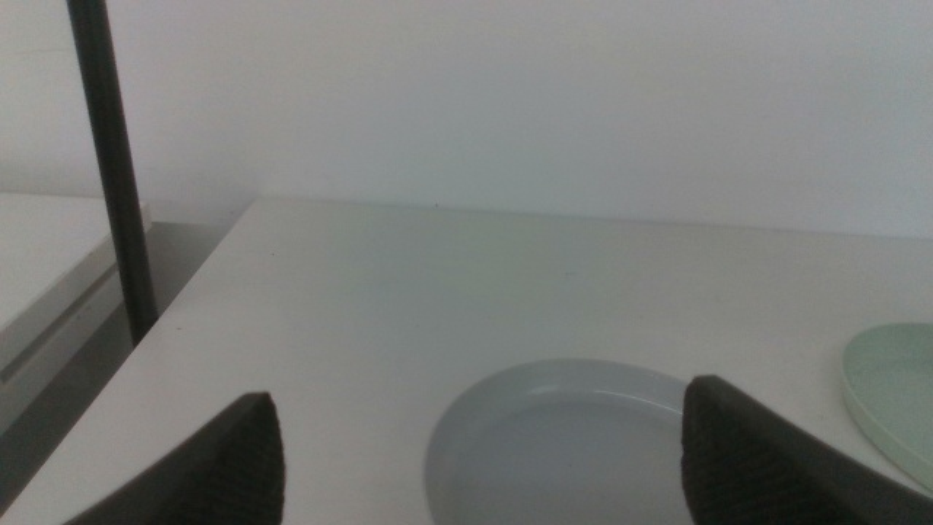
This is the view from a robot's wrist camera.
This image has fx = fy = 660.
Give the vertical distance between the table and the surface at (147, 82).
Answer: 10.5 cm
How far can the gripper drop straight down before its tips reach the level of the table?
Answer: 16.4 cm
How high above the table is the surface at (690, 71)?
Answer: 14.7 cm
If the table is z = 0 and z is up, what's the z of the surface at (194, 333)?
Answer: 0.0 cm
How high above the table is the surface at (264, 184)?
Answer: 1.5 cm
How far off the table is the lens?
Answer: 24.5 cm
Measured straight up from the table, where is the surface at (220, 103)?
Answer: 9.0 cm
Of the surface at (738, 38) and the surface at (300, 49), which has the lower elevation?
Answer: the surface at (300, 49)
